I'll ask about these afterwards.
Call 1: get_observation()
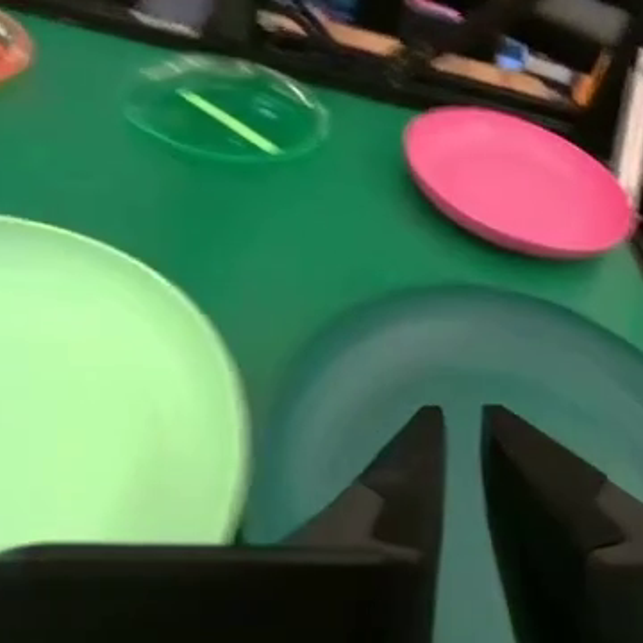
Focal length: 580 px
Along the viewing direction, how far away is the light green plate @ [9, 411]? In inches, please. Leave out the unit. 8.8
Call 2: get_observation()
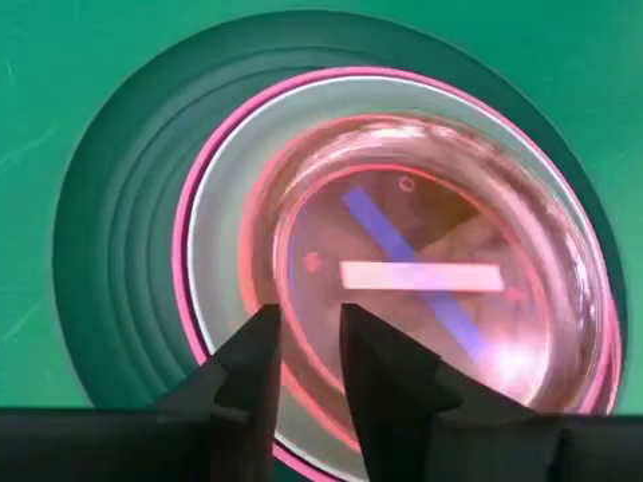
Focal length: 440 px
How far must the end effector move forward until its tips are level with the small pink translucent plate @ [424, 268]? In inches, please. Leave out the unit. 3.2
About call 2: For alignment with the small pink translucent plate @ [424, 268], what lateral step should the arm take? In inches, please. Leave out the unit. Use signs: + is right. +2.3
